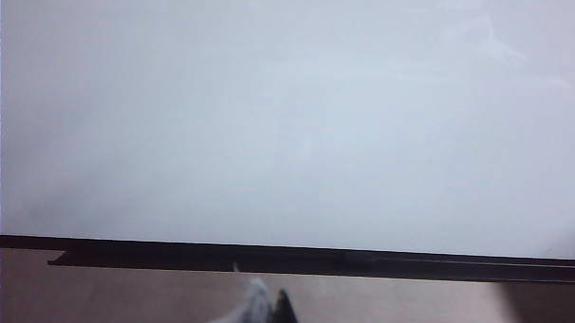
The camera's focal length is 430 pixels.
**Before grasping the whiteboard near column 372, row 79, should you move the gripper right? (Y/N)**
Y

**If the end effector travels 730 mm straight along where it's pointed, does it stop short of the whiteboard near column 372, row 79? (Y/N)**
N

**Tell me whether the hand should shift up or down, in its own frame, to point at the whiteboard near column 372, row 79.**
down

